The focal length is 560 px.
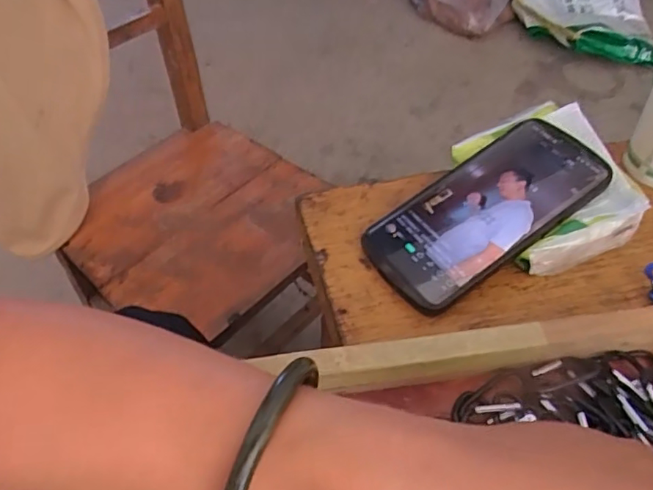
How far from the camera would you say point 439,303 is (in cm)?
35.7

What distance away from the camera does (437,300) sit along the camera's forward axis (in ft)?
1.171

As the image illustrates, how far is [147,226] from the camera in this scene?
0.669 meters

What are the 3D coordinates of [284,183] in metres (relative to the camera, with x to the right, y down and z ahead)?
(-0.054, -0.079, 0.713)

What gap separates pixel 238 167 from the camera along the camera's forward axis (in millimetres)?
735

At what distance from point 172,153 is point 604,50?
1.253m

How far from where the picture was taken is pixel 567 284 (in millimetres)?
377

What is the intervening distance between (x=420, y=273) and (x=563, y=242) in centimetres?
9.5

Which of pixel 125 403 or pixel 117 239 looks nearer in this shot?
pixel 125 403

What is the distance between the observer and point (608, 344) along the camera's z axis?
0.312m

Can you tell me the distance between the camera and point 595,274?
1.256 ft

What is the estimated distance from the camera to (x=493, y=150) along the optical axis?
409 millimetres

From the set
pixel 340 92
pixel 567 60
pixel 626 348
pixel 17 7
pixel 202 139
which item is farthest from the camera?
pixel 567 60

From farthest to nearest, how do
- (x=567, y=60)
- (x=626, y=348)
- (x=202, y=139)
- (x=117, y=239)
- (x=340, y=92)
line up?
(x=567, y=60), (x=340, y=92), (x=202, y=139), (x=117, y=239), (x=626, y=348)

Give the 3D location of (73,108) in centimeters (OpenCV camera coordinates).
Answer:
(-26.7, -14.4, 59.2)

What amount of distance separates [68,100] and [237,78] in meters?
0.876

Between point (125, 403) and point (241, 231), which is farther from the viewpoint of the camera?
point (241, 231)

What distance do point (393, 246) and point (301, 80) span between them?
1.059 m

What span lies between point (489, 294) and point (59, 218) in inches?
19.34

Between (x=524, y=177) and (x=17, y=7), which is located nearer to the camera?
(x=524, y=177)

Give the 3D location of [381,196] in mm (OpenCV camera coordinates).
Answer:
(41, -37, 422)

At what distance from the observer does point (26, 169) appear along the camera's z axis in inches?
23.70

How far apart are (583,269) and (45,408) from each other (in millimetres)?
335
